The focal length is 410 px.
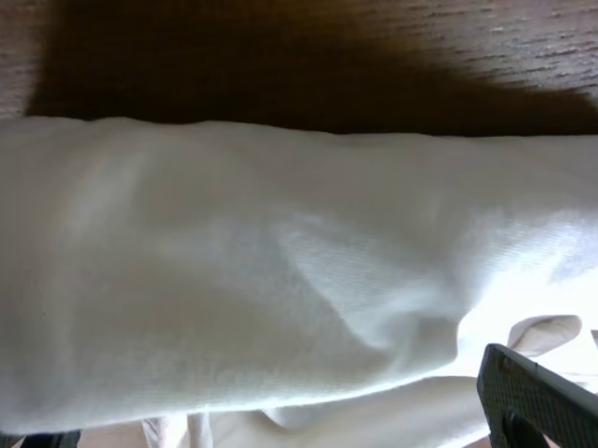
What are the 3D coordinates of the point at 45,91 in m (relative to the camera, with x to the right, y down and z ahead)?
(-0.057, -0.030, 0.088)

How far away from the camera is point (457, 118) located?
107mm

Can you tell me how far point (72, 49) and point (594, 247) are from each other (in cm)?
12.9

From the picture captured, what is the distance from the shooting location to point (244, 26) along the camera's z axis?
0.278 ft

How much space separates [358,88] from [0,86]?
8.1 cm

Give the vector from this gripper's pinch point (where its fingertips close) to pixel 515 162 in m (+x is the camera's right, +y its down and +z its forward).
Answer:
(0.056, -0.049, 0.003)

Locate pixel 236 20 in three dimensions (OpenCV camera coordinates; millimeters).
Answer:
(-13, -43, 84)

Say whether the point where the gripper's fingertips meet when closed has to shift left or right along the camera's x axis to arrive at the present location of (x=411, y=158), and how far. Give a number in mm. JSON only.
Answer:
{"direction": "right", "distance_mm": 29}

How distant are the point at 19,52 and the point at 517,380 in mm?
123

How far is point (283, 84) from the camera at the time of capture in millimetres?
94

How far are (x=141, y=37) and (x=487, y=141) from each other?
8.5 cm

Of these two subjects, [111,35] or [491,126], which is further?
[491,126]

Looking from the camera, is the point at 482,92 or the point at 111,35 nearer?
the point at 111,35

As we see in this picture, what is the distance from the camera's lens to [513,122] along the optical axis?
4.34 inches

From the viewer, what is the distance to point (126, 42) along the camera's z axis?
0.084m

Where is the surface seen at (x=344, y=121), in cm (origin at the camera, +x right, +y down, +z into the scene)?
(1.1, -2.6, 10.3)

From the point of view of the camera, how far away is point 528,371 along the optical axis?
0.258 ft

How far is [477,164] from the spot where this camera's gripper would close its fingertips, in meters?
0.066

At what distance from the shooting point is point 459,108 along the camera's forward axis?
0.105 meters

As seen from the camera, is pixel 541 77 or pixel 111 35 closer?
pixel 111 35

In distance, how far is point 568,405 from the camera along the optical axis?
67mm

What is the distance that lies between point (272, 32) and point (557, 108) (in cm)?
7.9

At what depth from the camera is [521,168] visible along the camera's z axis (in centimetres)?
9.8

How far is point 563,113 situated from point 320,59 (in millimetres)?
69
